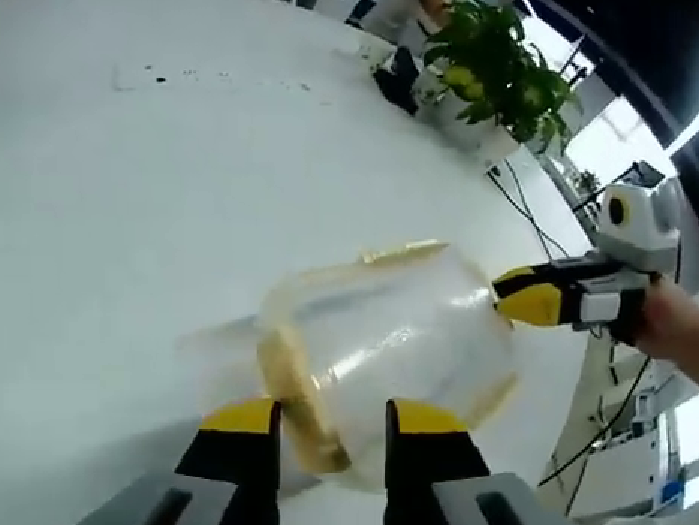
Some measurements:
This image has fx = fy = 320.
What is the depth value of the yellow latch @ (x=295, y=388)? 4 in
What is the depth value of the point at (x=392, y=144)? 18 in
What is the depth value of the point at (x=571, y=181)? 125 in
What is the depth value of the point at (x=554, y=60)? 154 in
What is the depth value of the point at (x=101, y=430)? 4 in
